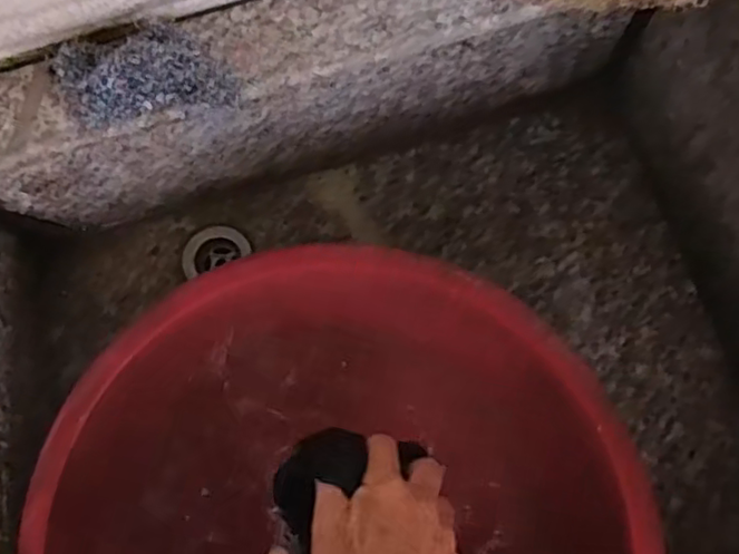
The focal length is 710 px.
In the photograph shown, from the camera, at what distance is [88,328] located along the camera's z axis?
592mm

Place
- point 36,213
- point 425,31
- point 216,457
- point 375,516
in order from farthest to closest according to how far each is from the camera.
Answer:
point 36,213, point 216,457, point 425,31, point 375,516

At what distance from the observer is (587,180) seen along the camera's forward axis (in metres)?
0.61

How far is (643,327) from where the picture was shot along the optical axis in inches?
22.64

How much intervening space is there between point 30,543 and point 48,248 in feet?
0.86

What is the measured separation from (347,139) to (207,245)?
5.98 inches

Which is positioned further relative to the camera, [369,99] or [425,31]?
[369,99]

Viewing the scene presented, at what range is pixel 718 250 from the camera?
0.55m

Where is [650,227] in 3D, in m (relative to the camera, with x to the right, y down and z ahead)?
(0.232, -0.041, 0.598)

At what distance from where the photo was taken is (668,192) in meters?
0.59

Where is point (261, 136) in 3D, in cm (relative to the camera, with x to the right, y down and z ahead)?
(-8.5, -11.0, 55.7)

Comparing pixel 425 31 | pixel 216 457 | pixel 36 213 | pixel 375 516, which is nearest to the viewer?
pixel 375 516

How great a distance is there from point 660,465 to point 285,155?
0.38 meters

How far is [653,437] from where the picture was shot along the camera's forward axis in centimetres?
54.9

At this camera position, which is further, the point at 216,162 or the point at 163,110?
the point at 216,162

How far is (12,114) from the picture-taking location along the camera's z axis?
0.41m

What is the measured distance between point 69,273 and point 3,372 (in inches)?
5.00

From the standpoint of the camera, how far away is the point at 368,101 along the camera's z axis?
21.88 inches

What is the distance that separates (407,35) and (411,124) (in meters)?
0.21

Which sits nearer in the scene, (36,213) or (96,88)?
(96,88)

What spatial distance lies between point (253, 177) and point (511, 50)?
0.23 metres

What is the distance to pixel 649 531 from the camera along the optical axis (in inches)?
16.37

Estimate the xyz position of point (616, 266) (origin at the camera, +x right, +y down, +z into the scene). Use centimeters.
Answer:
(20.1, -0.8, 58.6)
